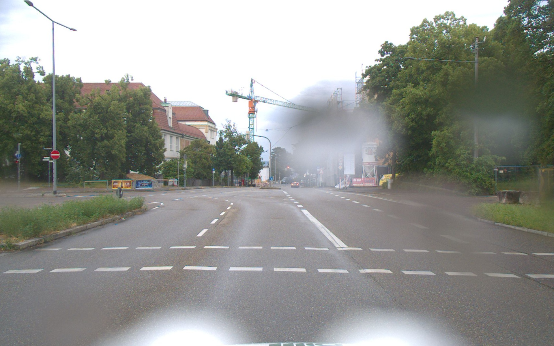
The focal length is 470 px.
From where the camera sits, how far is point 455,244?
1084 centimetres

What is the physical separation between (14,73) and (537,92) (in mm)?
48853

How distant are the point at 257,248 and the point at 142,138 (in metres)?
51.1

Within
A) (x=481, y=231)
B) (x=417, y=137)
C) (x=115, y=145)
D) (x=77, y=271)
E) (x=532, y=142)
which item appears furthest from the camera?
(x=115, y=145)

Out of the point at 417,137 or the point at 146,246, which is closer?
the point at 146,246

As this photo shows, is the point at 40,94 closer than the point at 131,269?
No

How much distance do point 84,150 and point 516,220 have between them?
5258 centimetres

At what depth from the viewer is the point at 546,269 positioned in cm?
794

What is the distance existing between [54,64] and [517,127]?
28.3m

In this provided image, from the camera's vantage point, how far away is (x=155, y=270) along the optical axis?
732 cm

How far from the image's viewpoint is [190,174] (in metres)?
67.6

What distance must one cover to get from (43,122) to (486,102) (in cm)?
4362

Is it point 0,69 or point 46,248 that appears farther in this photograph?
point 0,69

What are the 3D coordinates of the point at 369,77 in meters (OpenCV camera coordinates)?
(8.62, -8.69, 45.72)

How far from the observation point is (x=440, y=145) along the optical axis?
34.8m

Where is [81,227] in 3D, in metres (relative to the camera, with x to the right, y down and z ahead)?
(-5.39, 1.48, 12.57)

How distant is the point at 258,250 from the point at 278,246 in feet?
2.29

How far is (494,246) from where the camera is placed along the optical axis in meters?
10.6

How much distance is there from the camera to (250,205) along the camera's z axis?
73.2 ft

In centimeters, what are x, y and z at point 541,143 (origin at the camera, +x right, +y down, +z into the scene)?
(1136, -111, 2040)

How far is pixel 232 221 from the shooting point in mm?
14853

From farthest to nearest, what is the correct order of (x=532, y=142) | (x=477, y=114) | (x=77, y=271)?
(x=477, y=114), (x=532, y=142), (x=77, y=271)

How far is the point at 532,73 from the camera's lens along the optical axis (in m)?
18.8
